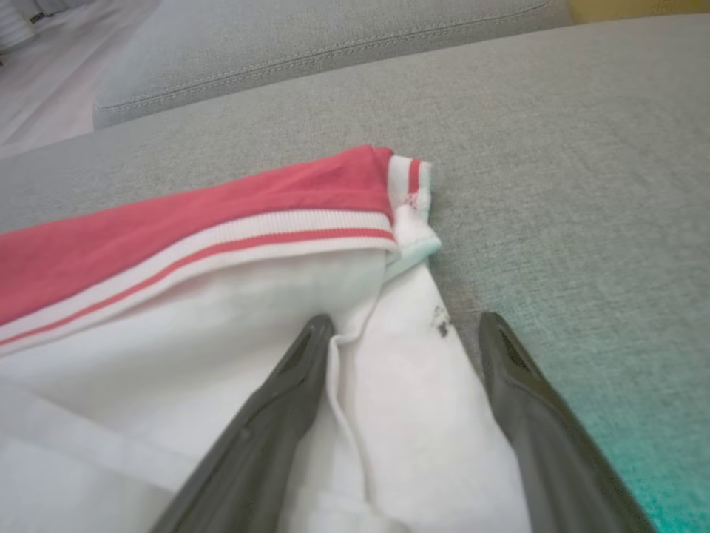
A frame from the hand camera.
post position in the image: no post visible
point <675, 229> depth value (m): 0.10
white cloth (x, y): <149, 311>
